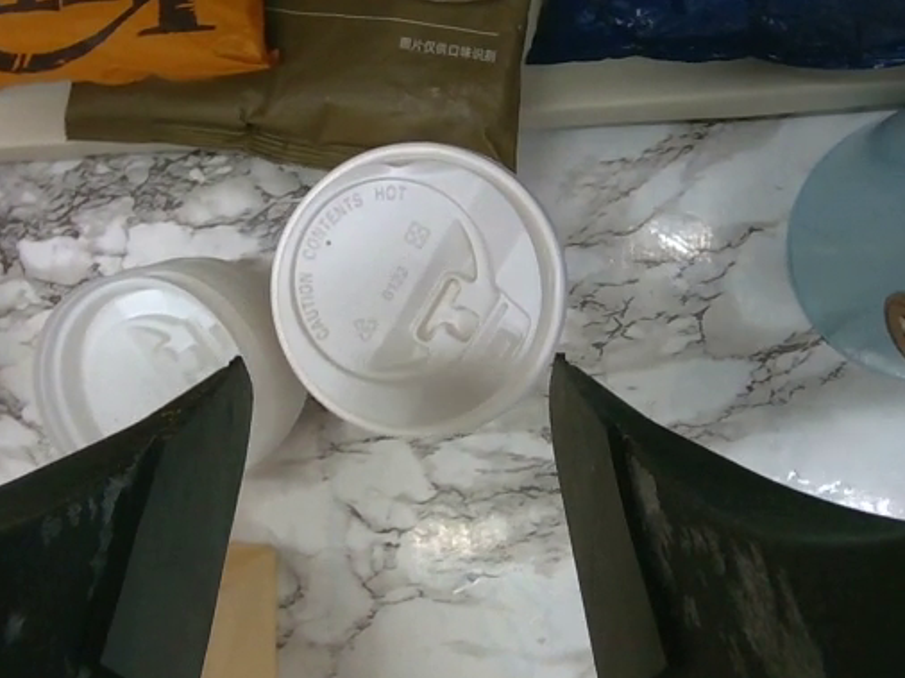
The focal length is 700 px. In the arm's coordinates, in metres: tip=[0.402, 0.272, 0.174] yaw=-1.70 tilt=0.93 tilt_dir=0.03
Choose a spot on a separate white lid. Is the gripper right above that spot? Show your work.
Separate white lid: at (419, 272)
Where the gripper would land: (444, 370)
Error right in the image ≈ -0.007 m
Error up in the image ≈ 0.027 m
Image right, in the arm's axes = (cos(yaw), sin(yaw)) = (cos(-1.70), sin(-1.70)) = (-0.129, -0.992)
Image up, in the arm's axes = (-sin(yaw), cos(yaw)) = (0.992, -0.129)
Move = error right · image right + error up · image up = -0.007 · (-0.129, -0.992) + 0.027 · (0.992, -0.129) = (0.028, 0.003) m
Target = tip + move = (0.402, 0.272) + (0.028, 0.003) = (0.430, 0.275) m
Length of the move = √(0.028² + 0.003²) = 0.028 m
Lined up (within 0.02 m)? 0.028 ≥ 0.02, so no
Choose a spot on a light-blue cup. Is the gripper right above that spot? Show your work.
Light-blue cup: at (893, 217)
Where the gripper would land: (444, 370)
Error right in the image ≈ 0.125 m
Error up in the image ≈ 0.040 m
Image right, in the arm's axes = (cos(yaw), sin(yaw)) = (cos(-1.70), sin(-1.70)) = (-0.129, -0.992)
Image up, in the arm's axes = (-sin(yaw), cos(yaw)) = (0.992, -0.129)
Move = error right · image right + error up · image up = 0.125 · (-0.129, -0.992) + 0.040 · (0.992, -0.129) = (0.024, -0.129) m
Target = tip + move = (0.402, 0.272) + (0.024, -0.129) = (0.426, 0.143) m
Length of the move = √(0.024² + (-0.129)²) = 0.131 m
Lined up (within 0.02 m)? 0.131 ≥ 0.02, so no
